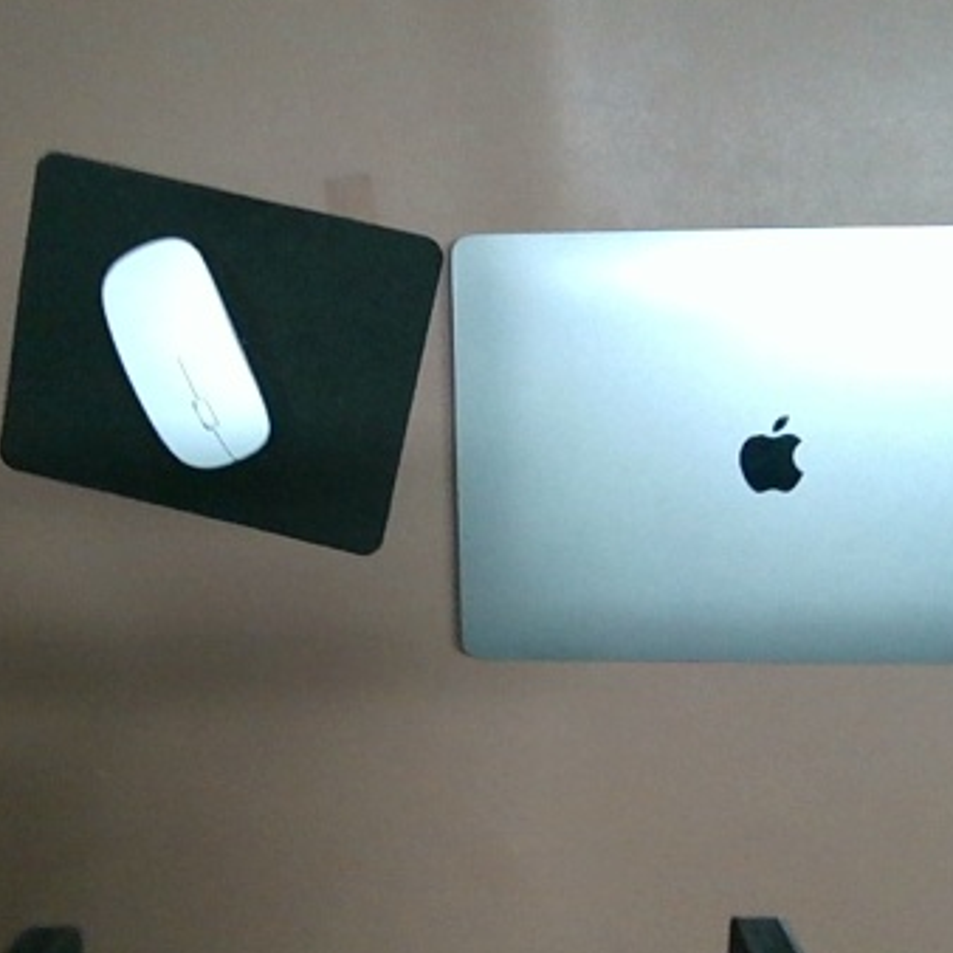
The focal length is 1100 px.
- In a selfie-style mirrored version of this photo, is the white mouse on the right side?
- Yes.
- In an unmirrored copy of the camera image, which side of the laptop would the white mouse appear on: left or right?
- Left.
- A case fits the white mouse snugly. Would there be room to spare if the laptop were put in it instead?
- No.
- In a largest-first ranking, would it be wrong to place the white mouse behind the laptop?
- No.
